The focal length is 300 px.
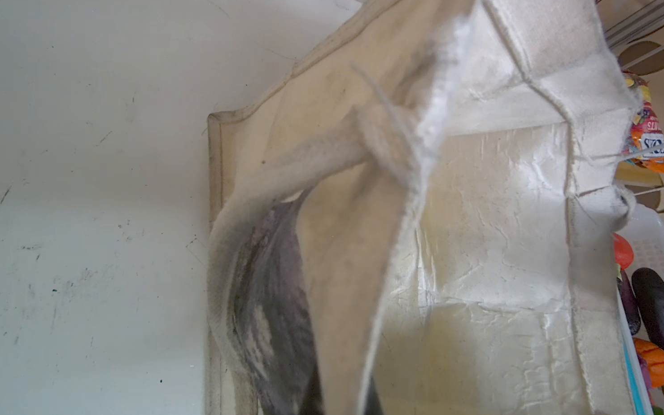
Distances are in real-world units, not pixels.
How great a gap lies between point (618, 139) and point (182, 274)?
355 millimetres

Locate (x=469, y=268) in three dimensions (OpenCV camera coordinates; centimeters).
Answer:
(14.0, 5.7, 30.3)

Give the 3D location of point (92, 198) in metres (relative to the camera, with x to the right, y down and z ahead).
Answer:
(-0.216, -0.008, 0.280)

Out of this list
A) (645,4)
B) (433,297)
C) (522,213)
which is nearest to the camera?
(522,213)

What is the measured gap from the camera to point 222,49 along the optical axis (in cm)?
37.1

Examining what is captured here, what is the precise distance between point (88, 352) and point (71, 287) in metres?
0.051

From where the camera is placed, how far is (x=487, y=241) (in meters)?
0.276

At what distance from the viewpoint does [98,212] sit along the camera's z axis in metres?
0.279

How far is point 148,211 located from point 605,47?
0.350 metres

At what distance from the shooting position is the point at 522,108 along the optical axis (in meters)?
0.170

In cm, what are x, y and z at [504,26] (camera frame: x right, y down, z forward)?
(7.3, -7.2, 12.0)

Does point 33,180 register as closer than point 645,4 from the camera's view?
Yes

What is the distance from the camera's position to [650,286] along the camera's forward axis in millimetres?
523

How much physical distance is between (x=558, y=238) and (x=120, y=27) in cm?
47.2

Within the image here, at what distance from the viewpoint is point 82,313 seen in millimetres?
260

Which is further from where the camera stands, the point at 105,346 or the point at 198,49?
the point at 198,49

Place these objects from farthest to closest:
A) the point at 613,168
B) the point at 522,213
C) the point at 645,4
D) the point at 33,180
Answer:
the point at 645,4 > the point at 33,180 > the point at 522,213 > the point at 613,168

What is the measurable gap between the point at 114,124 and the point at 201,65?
11.4 cm

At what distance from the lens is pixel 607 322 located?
240mm

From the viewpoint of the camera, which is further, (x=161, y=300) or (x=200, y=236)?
(x=200, y=236)

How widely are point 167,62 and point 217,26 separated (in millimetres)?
84

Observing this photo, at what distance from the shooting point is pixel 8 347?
239 millimetres

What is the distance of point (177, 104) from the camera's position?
332mm
